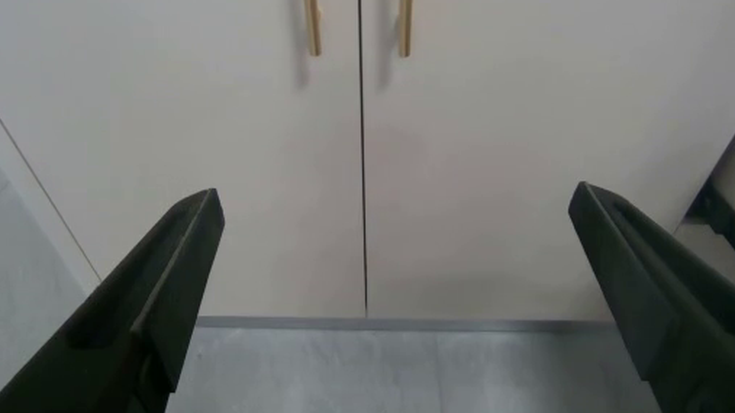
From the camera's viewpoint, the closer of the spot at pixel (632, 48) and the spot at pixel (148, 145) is the spot at pixel (632, 48).
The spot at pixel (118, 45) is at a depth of forty-one centimetres.
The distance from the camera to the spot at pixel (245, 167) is fifty-one centimetres.
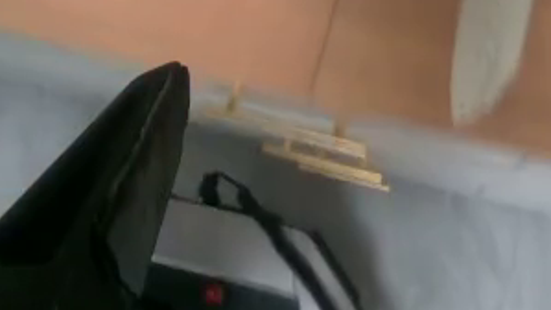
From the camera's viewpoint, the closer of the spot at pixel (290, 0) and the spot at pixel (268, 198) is the spot at pixel (290, 0).
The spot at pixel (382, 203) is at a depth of one hundred six centimetres.
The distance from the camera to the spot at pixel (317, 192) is one hundred nine centimetres.
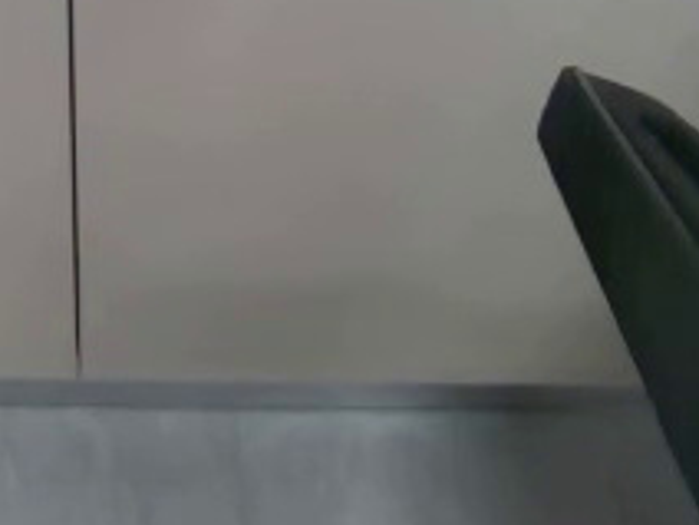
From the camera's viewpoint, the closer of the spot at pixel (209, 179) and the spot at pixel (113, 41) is the spot at pixel (113, 41).
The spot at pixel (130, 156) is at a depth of fifty-six centimetres.
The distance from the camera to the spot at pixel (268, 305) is sixty-nine centimetres.
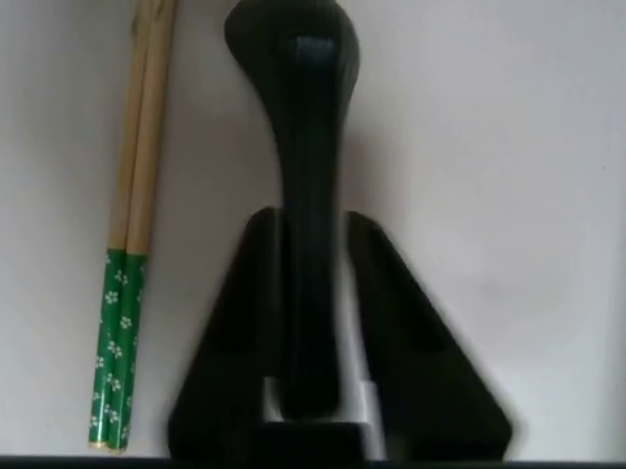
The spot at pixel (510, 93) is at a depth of eighteen centimetres.
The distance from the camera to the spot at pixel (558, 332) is twenty centimetres.
